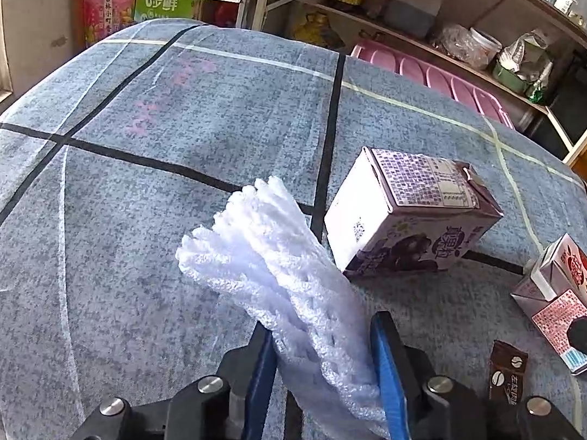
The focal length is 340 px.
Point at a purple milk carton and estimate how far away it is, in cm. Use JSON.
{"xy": [406, 211], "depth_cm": 12.4}
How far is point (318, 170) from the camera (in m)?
0.20
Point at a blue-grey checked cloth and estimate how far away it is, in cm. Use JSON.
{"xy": [139, 157], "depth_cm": 16.3}
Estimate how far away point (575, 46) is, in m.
0.87
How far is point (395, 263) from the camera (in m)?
0.16
